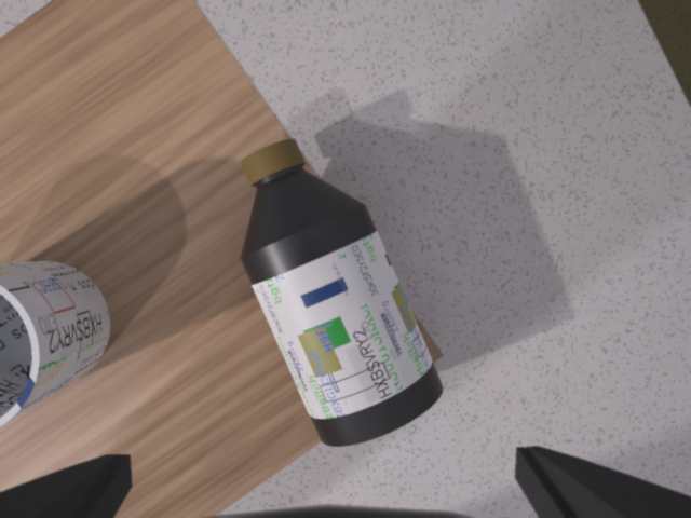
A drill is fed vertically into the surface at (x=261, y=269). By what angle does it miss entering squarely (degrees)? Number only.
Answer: 44
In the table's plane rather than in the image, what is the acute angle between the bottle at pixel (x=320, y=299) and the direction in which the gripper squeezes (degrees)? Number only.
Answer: 67
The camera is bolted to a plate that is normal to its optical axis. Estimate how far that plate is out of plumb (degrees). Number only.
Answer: 87
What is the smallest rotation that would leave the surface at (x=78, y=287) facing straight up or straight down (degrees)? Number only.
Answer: 89
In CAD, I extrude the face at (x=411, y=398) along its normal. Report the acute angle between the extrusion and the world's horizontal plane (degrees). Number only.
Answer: 61
